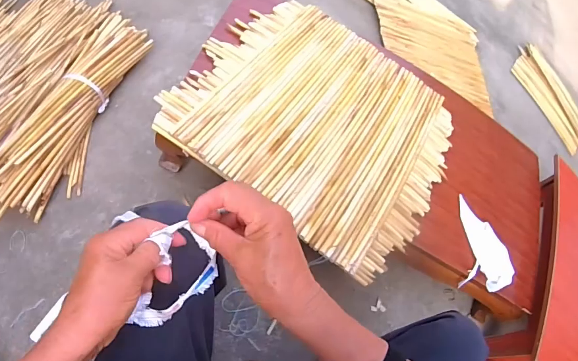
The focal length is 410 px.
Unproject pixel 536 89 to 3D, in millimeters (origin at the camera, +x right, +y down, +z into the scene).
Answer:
(1015, -380, 1376)

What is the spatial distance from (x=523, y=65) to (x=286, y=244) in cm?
160.6

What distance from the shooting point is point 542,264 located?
831 millimetres

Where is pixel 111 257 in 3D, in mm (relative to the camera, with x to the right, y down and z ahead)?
(-133, 57, 280)

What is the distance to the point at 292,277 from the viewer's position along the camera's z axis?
11.77 inches

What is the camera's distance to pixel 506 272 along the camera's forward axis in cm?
75.9

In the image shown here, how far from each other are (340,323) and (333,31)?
2.332ft

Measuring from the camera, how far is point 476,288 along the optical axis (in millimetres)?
788

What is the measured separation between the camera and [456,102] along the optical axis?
904 millimetres

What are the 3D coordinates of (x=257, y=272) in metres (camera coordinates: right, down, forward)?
(-0.023, 0.068, 0.296)

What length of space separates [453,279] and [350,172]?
1.046ft

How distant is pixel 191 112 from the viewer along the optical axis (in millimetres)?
678

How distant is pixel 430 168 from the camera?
31.70 inches

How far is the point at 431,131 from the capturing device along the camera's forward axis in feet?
2.756

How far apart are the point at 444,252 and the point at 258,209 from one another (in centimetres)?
57.0

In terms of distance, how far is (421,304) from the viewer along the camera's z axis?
0.919 m

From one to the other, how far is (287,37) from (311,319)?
2.153 feet
